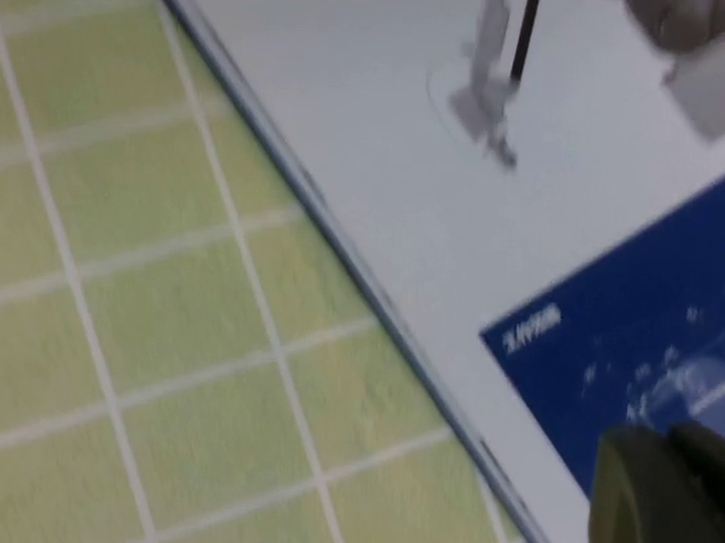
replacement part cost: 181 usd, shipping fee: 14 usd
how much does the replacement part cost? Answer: the replacement part costs 181 usd.
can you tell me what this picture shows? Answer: a tilted, slightly blurry view of a white surface with a dark blue rectangle and some greyish items on it, next to green tiles with pale lines, with something dark poking in at the bottom right corner.
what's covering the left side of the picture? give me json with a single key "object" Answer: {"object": "green tiles with pale grout lines"}
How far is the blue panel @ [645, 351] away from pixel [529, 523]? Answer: 7 cm
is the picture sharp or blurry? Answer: a bit blurry
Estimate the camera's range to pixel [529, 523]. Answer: 25 cm
